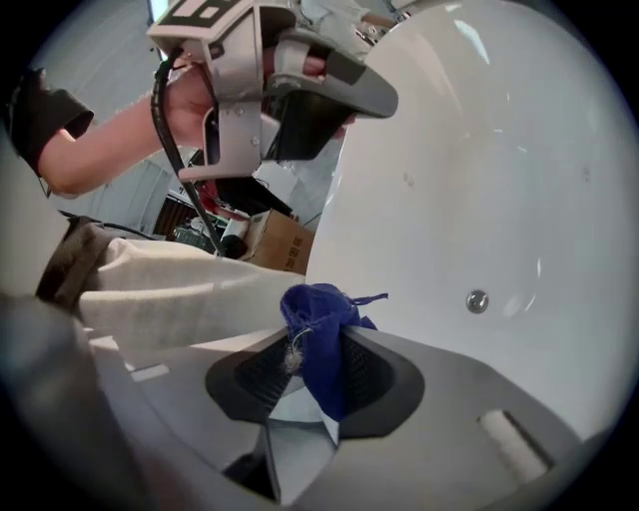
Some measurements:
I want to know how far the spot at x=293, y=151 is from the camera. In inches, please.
The camera is 5.1 inches from the spot at x=293, y=151.
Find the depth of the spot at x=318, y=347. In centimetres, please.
It's about 7.6 centimetres away.
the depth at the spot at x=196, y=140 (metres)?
0.080 metres.
